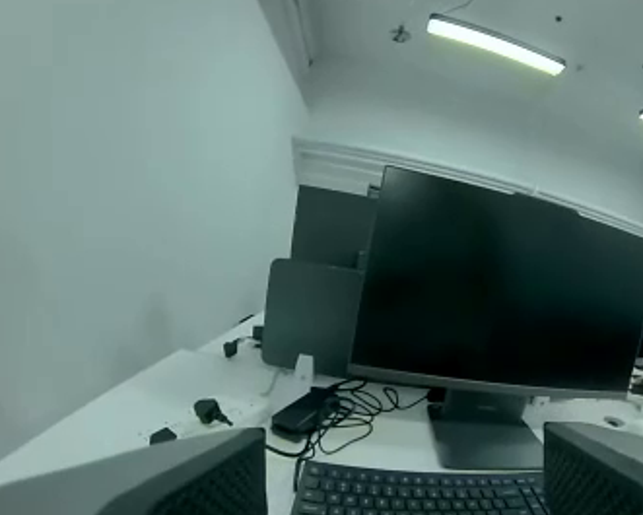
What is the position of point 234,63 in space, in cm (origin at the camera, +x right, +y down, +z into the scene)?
(-60.8, -120.1, 176.2)

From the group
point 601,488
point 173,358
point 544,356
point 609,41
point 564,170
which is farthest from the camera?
point 564,170

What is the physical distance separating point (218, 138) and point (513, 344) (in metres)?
1.953

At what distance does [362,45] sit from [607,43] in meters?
2.614

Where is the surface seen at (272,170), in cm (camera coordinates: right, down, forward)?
(-47.1, -81.2, 283.3)

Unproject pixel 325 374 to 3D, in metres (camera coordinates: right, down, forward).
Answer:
(0.000, 0.258, 0.636)

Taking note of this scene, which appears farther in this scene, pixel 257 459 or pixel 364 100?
pixel 364 100

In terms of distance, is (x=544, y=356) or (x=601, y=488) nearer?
(x=601, y=488)

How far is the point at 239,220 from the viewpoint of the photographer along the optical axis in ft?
7.676

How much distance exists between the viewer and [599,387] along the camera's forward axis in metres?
0.334

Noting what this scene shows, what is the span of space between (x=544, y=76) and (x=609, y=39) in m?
0.863

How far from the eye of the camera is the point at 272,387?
57.5 cm

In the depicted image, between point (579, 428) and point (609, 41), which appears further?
point (609, 41)

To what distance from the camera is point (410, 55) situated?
2.985m

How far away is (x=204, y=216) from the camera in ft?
6.108

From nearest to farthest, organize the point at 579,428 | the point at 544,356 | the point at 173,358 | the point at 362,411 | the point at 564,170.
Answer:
the point at 579,428 < the point at 544,356 < the point at 362,411 < the point at 173,358 < the point at 564,170

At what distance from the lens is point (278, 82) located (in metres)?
2.479

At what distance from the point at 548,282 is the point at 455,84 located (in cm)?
374.5

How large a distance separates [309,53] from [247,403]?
3969mm

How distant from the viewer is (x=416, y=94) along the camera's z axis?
10.665ft

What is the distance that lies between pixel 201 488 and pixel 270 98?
2.766 metres

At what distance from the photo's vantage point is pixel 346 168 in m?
3.550

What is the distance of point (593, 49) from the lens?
1.710 metres
